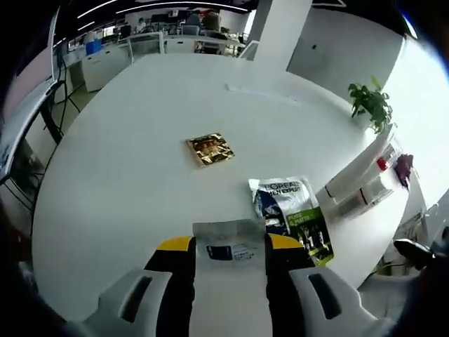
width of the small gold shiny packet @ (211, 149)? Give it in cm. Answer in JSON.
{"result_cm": 5.9}
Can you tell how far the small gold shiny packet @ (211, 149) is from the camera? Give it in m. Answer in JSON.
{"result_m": 0.241}
